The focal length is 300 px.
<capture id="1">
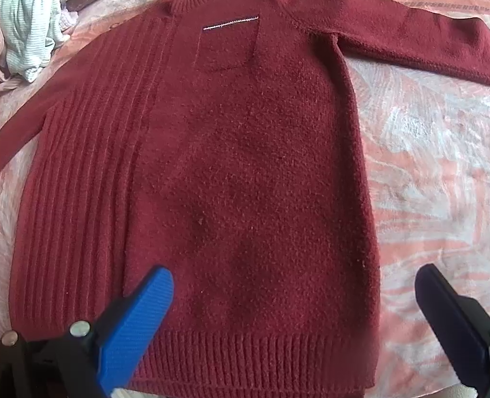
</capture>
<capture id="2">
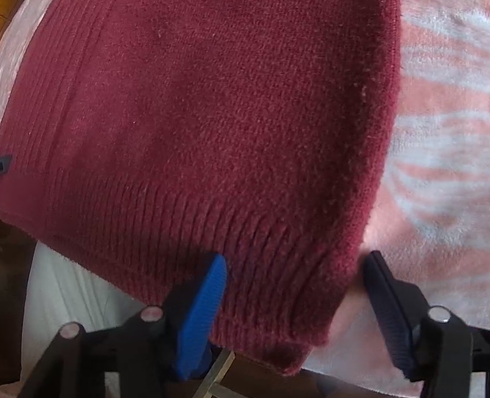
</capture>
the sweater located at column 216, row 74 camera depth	0.146 meters
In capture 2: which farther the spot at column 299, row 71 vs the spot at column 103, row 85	The spot at column 103, row 85
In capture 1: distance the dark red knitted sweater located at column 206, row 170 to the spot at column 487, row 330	0.266 meters
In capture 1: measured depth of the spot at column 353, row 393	0.187 meters
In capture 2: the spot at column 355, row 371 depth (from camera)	0.106 meters
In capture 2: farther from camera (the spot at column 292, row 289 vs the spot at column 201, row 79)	The spot at column 201, row 79
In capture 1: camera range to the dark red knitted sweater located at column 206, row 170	0.291 meters
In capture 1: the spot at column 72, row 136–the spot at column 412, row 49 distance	0.471 meters
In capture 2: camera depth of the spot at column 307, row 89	0.120 meters
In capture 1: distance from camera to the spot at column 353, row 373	0.188 meters
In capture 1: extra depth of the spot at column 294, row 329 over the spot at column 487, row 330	0.157 meters
